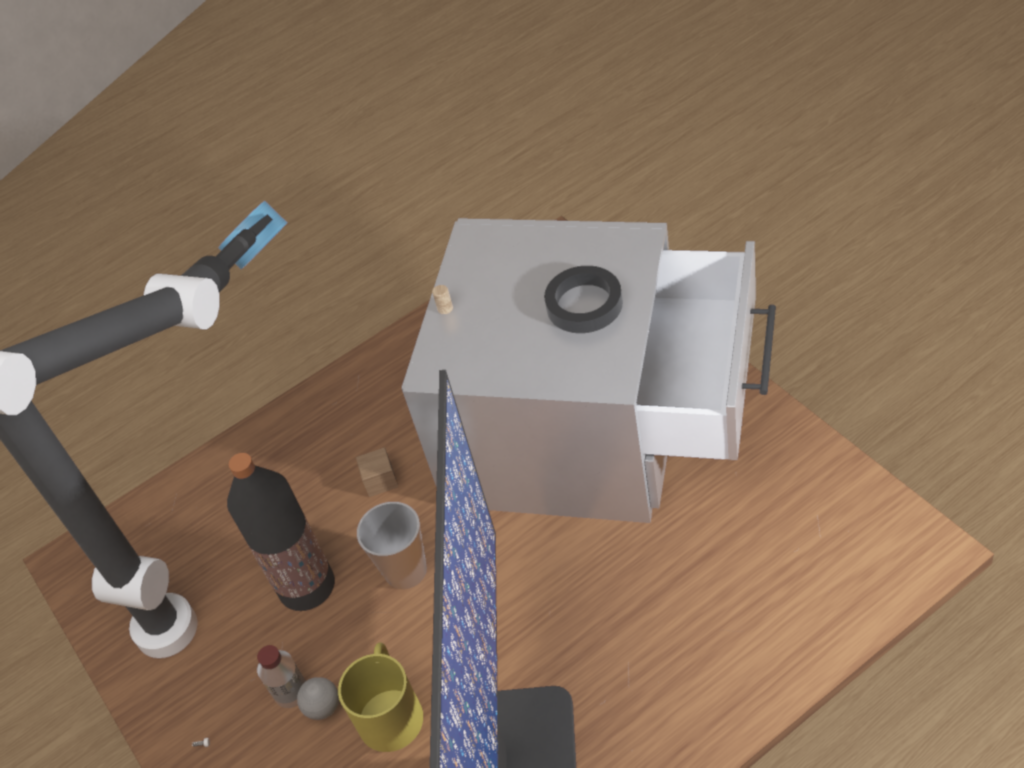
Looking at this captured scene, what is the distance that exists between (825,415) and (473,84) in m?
1.656

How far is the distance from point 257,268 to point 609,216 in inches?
39.03

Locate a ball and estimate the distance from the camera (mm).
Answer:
(318, 698), 1725 mm

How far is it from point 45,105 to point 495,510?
2.823 metres

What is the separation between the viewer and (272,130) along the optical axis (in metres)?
3.984

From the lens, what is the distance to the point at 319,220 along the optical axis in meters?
3.676

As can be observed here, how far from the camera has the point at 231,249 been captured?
1850 mm

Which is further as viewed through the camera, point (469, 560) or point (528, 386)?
point (528, 386)

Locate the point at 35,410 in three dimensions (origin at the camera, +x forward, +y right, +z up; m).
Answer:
(1.512, -0.562, -0.031)

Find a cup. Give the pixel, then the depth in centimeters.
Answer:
(390, 537), 188.4 centimeters

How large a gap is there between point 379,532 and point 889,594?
72.1 cm

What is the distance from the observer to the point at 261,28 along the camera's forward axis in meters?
4.361

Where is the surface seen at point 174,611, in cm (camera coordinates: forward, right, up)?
(186.1, -49.0, -33.0)

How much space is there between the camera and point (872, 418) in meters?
2.929

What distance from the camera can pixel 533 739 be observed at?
168.5 centimetres

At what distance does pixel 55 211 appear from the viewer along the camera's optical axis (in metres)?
3.897

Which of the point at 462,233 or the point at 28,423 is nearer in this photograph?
the point at 28,423

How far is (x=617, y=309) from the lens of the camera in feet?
5.798

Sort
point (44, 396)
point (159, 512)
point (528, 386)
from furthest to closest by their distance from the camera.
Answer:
point (44, 396) → point (159, 512) → point (528, 386)
